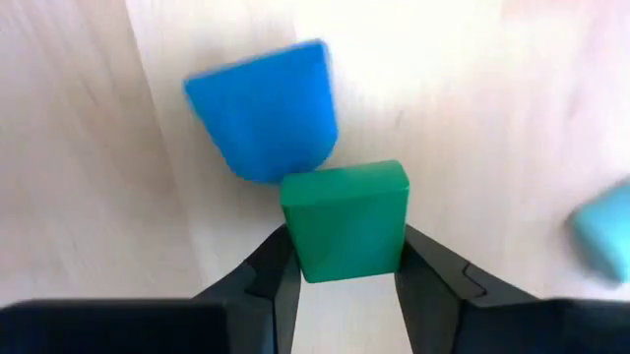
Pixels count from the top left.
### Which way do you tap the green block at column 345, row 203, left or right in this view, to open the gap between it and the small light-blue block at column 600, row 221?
Left.

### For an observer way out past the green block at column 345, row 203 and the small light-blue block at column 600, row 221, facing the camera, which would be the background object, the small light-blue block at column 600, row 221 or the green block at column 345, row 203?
The green block.

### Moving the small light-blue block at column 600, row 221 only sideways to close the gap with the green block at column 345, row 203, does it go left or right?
Left.

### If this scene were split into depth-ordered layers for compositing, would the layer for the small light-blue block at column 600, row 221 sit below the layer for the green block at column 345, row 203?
Yes.

